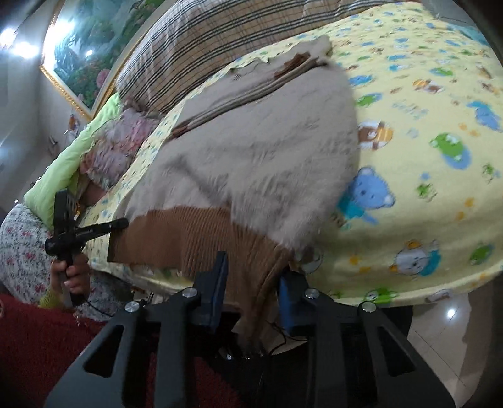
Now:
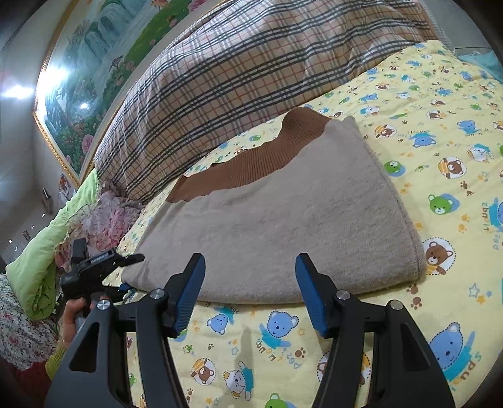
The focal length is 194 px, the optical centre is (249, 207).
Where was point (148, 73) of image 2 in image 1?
[176, 10]
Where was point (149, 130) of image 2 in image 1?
[177, 50]
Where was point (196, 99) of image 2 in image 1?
[218, 27]
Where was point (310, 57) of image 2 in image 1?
[307, 3]
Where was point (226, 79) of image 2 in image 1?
[243, 14]
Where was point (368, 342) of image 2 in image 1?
on the gripper
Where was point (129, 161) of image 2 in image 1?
[154, 77]
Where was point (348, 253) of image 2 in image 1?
[312, 72]
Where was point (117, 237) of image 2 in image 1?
[139, 141]
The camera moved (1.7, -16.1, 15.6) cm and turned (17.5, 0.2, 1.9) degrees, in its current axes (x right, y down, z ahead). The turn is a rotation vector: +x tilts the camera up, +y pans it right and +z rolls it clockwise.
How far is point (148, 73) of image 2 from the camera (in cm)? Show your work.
Match in image 1: (176, 10)
Lens distortion: too large to triangulate
Depth by eye ~ 43.4 cm
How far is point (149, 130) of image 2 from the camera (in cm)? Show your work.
Match in image 1: (177, 50)
Lens distortion: too large to triangulate
Depth by eye ~ 50.2 cm
